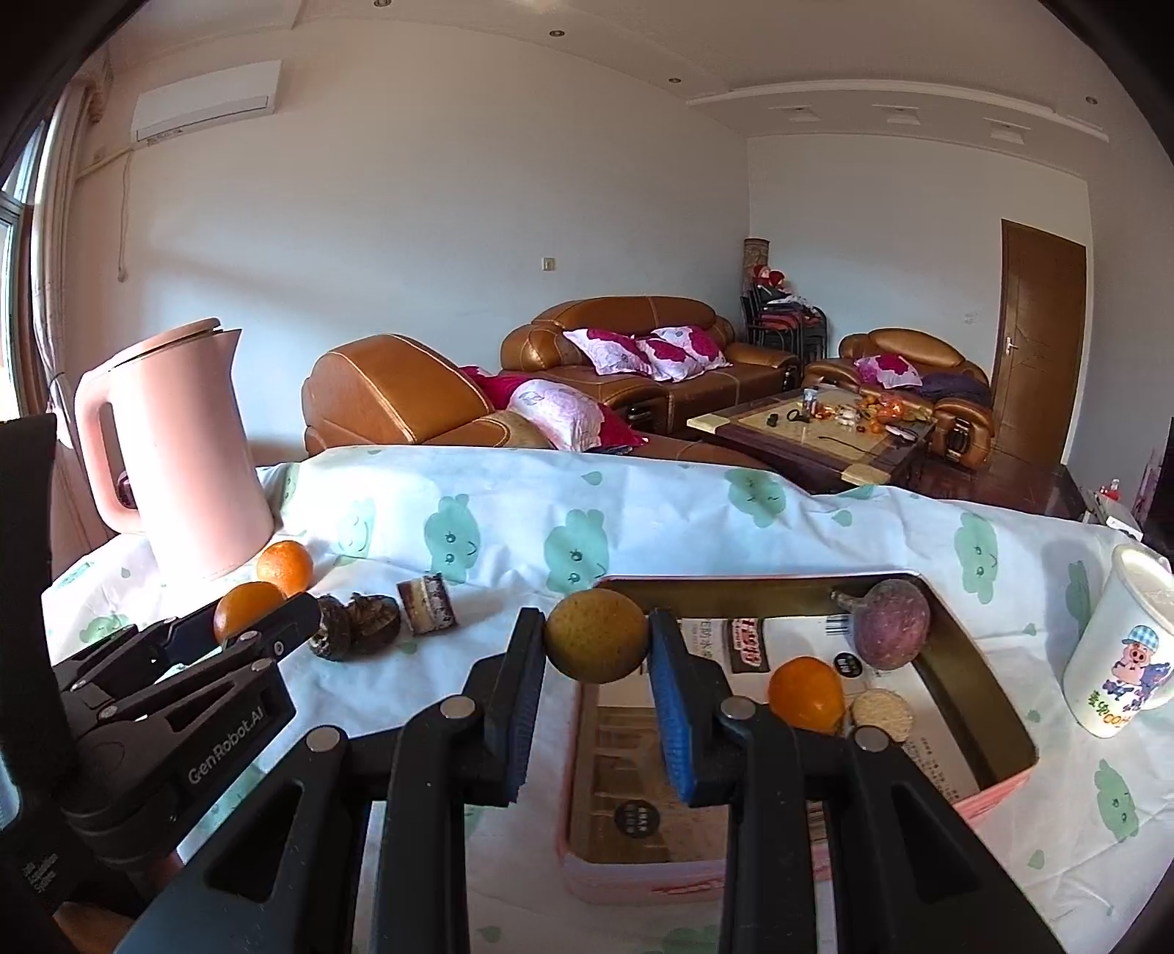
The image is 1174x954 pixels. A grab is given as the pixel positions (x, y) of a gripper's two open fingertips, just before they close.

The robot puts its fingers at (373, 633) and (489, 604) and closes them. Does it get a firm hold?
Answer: Yes

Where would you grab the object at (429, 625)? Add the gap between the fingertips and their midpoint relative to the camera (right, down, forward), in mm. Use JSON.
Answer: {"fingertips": [[392, 627], [469, 606]], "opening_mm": 50, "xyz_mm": [-98, 67, 255]}

